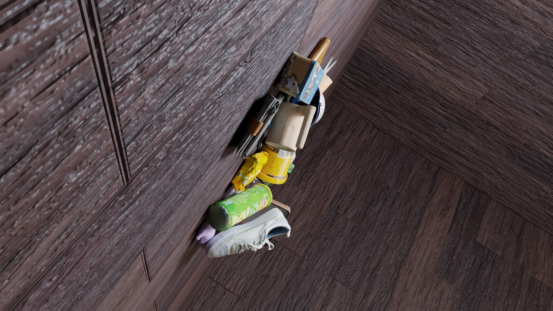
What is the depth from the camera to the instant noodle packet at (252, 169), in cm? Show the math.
Edges: (263, 151), (236, 191)
Actual span across the view ≈ 13.2 cm
Apparent span = √((263 - 236)² + (191 - 151)²) = 48 px
Focal length ≈ 400 px
Distance from the camera = focal length · actual span / apparent span = 400 · 13.2 / 48 = 110.0 cm
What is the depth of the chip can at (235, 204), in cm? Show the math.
Edges: (208, 222), (271, 191)
Actual span across the view ≈ 18.4 cm
Apparent span = √((271 - 208)² + (222 - 191)²) = 70 px
Distance from the camera = focal length · actual span / apparent span = 400 · 18.4 / 70 = 105.1 cm
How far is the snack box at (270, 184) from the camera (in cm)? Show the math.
Edges: (258, 181), (294, 165)
Actual span across the view ≈ 13.2 cm
Apparent span = √((294 - 258)² + (181 - 165)²) = 39 px
Distance from the camera = focal length · actual span / apparent span = 400 · 13.2 / 39 = 135.4 cm
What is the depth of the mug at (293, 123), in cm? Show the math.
Edges: (297, 104), (282, 149)
Actual span across the view ≈ 11.4 cm
Apparent span = √((297 - 282)² + (149 - 104)²) = 47 px
Distance from the camera = focal length · actual span / apparent span = 400 · 11.4 / 47 = 97.0 cm
